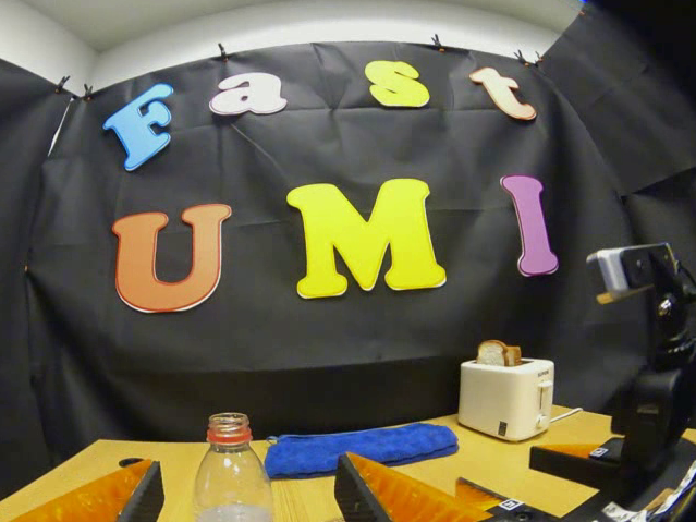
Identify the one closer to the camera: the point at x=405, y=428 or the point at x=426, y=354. The point at x=405, y=428
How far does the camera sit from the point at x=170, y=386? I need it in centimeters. 61.1cm
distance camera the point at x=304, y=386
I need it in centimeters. 65.1cm
